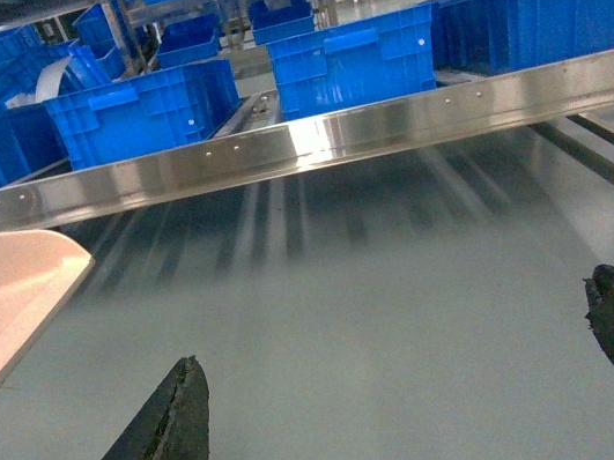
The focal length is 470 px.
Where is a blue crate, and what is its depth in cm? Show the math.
Location: (370, 60)
Opposite edges: (276, 82), (431, 45)
Size in the image = √((431 − 276)² + (82 − 45)²) = 159 px
Actual size ≈ 31.9 cm
Depth = focal length × actual size ÷ size in the image = 470 × 31.9 ÷ 159 = 94.3 cm
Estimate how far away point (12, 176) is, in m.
1.06
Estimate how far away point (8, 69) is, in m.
1.34
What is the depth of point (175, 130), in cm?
103.0
